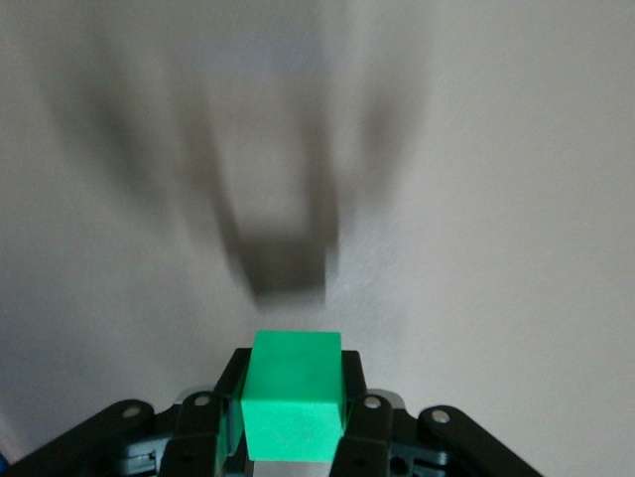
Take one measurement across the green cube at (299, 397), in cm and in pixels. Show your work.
Real size ≈ 3.4 cm
Edge pixels: (241, 397), (343, 397)
Size in pixels = 343 − 241 = 102 px
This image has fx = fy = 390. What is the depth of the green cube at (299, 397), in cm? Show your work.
Distance from the camera = focal length × real size ÷ size in pixels = 390 × 3.4 ÷ 102 = 13.0 cm
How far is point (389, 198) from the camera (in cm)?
16.8
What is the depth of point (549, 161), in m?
0.158
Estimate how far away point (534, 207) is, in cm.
16.8
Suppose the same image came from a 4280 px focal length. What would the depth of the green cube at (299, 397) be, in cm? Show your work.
Distance from the camera = focal length × real size ÷ size in pixels = 4280 × 3.4 ÷ 102 = 142.7 cm
